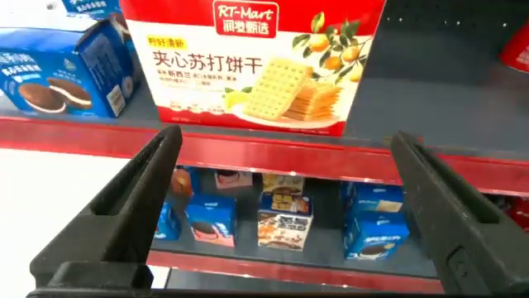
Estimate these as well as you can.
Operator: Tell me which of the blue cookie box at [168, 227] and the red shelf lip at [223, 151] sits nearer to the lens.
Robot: The nearer one is the red shelf lip.
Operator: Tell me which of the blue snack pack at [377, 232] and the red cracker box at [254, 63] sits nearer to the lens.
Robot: The nearer one is the red cracker box.
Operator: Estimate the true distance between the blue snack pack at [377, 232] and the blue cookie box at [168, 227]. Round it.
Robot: 45 cm
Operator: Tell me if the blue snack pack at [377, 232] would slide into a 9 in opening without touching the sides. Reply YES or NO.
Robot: YES.
